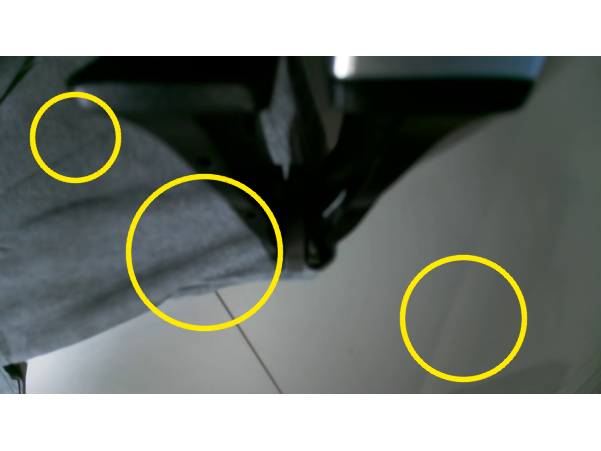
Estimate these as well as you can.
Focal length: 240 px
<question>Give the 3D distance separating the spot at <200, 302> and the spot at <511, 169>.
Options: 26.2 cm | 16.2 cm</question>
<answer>26.2 cm</answer>
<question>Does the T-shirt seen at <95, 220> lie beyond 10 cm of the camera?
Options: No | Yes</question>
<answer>Yes</answer>
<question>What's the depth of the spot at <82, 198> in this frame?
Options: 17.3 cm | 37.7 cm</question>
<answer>17.3 cm</answer>
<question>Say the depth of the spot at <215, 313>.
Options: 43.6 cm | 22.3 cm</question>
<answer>22.3 cm</answer>
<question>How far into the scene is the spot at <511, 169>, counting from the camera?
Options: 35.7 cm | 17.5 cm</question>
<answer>17.5 cm</answer>
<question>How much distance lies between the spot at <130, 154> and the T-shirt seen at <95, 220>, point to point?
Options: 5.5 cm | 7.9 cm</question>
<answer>5.5 cm</answer>
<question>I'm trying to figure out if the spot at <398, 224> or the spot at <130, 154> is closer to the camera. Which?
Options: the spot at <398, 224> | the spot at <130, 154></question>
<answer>the spot at <130, 154></answer>
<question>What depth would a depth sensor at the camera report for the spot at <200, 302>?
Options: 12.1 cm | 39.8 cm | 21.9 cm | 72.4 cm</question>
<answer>21.9 cm</answer>
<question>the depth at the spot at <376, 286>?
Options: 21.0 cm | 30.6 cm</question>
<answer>21.0 cm</answer>
